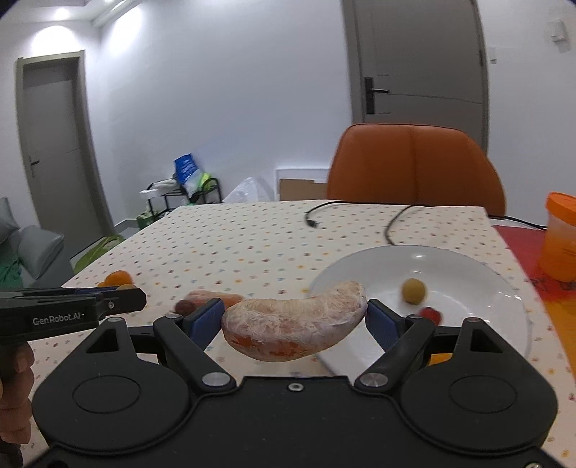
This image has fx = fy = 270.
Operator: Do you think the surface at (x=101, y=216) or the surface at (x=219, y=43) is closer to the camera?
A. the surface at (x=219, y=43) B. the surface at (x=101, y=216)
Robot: A
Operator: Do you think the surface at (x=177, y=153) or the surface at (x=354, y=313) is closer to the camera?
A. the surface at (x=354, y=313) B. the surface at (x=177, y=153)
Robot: A
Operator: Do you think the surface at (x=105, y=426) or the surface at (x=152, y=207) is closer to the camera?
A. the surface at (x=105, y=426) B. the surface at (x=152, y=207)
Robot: A
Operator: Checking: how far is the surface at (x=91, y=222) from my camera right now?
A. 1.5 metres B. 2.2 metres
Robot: B
